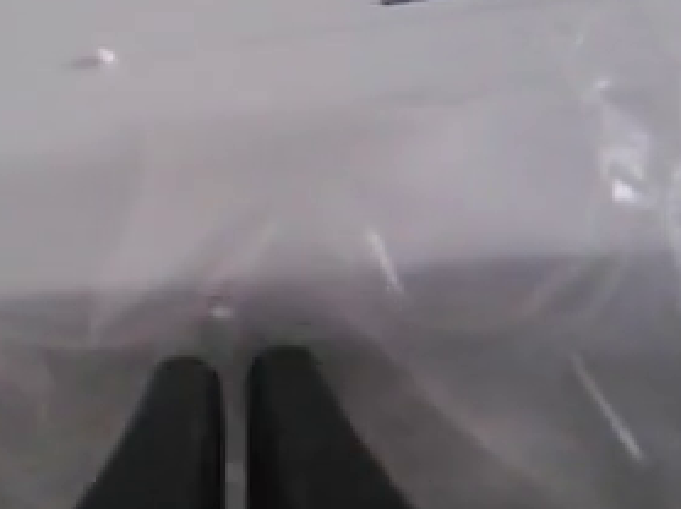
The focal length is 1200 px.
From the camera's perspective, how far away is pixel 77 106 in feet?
0.513

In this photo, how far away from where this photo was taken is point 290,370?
4.45 inches

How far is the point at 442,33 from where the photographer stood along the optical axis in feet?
0.498

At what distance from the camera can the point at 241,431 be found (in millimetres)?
109

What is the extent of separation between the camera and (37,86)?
6.46 inches

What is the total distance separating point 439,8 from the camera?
0.517 feet

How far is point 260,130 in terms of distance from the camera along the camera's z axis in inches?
5.54
